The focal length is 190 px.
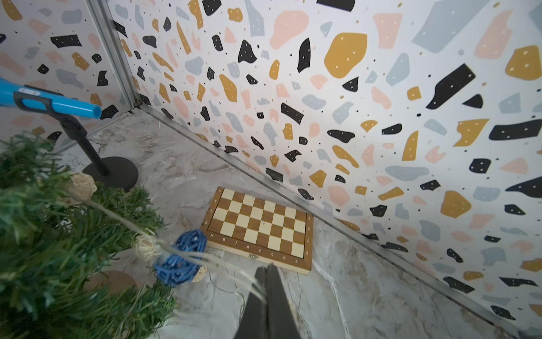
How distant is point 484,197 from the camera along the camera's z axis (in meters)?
0.320

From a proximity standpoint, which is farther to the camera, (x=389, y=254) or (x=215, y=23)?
(x=389, y=254)

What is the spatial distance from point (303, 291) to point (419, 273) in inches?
11.95

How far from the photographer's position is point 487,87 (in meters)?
0.245

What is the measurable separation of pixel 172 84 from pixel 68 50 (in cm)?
23.6

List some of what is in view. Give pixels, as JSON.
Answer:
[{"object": "string light", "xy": [187, 256]}]

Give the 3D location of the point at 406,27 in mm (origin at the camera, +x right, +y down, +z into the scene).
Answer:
(182, -172, 248)

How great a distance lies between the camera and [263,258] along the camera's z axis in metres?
0.386

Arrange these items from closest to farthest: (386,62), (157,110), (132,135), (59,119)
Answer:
(386,62) < (59,119) < (132,135) < (157,110)

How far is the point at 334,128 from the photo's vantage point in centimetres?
37.7

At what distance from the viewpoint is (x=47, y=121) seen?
1.585ft

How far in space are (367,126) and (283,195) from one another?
267mm

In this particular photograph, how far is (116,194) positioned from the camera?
0.229m

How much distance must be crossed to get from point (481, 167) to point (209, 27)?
1.730 feet

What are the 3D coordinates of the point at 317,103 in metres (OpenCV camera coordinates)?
(0.097, -0.115, 0.364)

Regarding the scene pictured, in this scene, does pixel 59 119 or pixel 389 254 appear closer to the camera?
pixel 59 119

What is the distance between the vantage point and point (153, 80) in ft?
1.827

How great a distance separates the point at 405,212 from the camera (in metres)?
0.412
